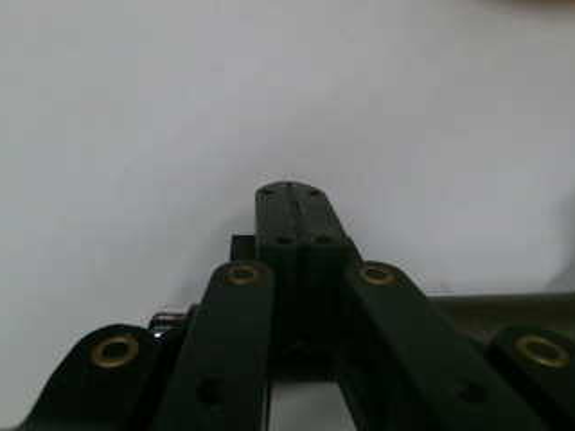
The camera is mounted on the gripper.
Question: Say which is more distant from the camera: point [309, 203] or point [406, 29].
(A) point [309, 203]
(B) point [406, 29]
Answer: B

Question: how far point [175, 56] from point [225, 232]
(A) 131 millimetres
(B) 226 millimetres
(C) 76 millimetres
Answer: C

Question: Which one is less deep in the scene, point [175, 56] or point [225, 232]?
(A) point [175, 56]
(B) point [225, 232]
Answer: B

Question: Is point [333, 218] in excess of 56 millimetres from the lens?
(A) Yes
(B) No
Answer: A

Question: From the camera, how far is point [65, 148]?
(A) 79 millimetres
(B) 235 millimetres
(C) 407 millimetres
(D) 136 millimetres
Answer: D

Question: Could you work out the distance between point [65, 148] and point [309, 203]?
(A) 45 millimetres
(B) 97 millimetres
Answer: B

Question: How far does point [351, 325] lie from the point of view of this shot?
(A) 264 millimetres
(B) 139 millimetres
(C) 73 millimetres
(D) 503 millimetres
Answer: C

